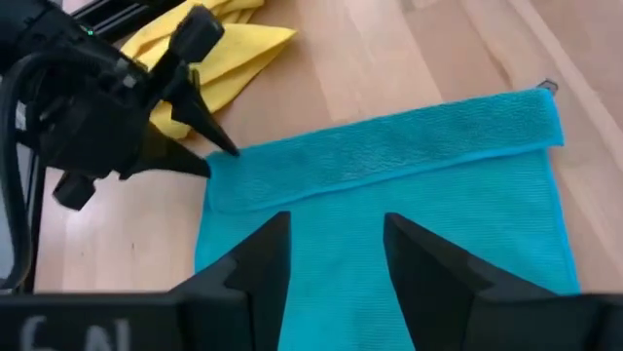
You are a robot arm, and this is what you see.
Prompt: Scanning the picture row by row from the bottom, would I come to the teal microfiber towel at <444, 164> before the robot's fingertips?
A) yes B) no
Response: B) no

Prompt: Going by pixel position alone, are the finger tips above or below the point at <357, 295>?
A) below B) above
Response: B) above

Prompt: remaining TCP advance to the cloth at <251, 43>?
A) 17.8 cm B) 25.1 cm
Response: B) 25.1 cm

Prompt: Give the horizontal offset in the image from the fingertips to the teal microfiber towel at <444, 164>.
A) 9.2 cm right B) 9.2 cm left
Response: A) 9.2 cm right

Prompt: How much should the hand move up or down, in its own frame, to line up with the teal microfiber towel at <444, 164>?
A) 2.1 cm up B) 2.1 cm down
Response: B) 2.1 cm down

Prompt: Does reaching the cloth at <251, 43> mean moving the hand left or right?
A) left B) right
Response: A) left

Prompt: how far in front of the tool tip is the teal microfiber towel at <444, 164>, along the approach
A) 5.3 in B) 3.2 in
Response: A) 5.3 in

